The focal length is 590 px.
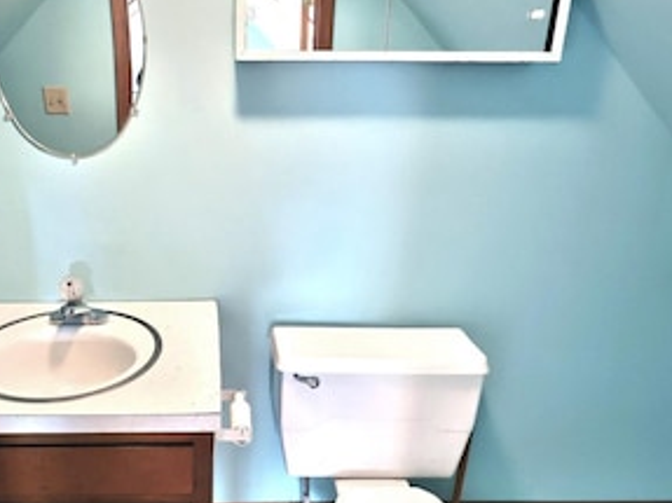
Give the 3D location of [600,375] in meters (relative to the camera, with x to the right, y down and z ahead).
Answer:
(0.76, 0.38, 1.96)

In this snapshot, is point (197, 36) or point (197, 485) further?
point (197, 36)

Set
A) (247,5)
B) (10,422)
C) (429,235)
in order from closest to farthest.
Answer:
1. (10,422)
2. (247,5)
3. (429,235)

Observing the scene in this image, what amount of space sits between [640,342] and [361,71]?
1.16m

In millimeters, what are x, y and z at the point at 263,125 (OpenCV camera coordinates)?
(-203, -328, 1542)

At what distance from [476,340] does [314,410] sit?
0.56 meters

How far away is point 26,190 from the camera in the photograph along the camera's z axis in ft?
4.78

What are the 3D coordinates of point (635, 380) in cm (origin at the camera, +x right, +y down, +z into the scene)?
(87, 39, 199)

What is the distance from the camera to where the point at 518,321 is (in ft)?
6.11

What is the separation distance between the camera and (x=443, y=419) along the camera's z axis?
5.37 feet

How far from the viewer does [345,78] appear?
1.55 metres

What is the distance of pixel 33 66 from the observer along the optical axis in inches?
54.2

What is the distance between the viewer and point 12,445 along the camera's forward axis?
43.4 inches

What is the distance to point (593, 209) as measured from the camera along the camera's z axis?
1.79 m

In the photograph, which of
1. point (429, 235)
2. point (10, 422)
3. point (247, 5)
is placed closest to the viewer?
point (10, 422)

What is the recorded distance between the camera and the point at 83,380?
1.41 meters

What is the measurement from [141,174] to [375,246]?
26.6 inches

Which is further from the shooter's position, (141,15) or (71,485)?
(141,15)

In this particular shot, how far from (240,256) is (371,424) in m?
0.57

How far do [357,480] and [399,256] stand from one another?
0.63 m

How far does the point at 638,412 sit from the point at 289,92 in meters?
1.46

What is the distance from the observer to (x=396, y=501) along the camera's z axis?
1.54 metres

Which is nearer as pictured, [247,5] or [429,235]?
[247,5]
